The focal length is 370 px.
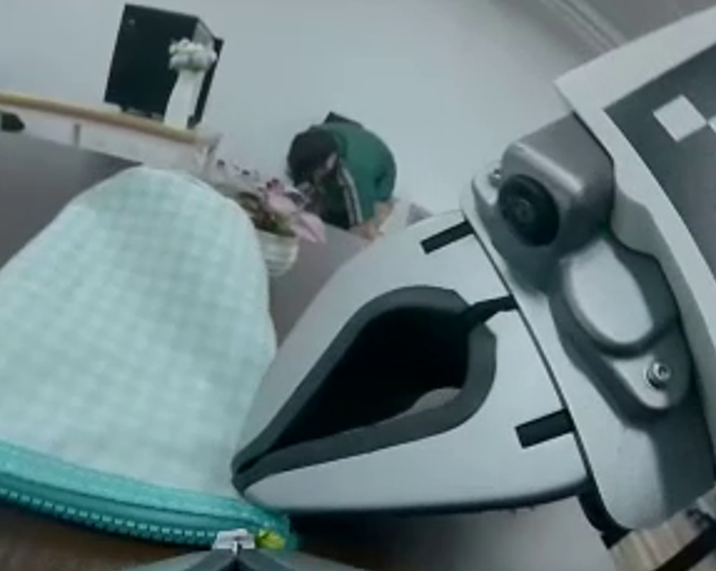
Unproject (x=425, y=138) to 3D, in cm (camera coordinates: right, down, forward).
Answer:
(62.2, -129.1, 347.7)

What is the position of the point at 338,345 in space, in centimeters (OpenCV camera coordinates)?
(-0.6, 1.9, 12.5)

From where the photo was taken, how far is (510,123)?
11.635ft

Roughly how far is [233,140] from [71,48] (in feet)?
5.536

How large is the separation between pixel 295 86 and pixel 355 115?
0.554 m

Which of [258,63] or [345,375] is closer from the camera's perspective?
[345,375]

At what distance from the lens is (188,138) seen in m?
1.432

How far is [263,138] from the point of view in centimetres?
320.5

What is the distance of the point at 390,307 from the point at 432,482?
54 mm

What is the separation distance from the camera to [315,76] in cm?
310.0

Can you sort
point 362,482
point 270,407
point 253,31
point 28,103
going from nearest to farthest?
point 362,482 < point 270,407 < point 28,103 < point 253,31

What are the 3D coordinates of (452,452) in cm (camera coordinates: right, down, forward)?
(2.8, 4.4, 10.1)

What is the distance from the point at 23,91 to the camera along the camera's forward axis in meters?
2.480

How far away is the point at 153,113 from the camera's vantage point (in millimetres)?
1554

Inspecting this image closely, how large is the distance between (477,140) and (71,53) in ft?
11.906

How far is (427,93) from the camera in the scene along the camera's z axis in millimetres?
3325

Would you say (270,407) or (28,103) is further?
(28,103)

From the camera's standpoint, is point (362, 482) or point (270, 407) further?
point (270, 407)

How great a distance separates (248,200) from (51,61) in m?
3.846

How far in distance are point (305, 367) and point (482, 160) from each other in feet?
12.782

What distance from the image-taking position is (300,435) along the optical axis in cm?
12.1

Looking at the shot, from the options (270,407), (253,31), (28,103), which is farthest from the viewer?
(253,31)

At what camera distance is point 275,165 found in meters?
3.325
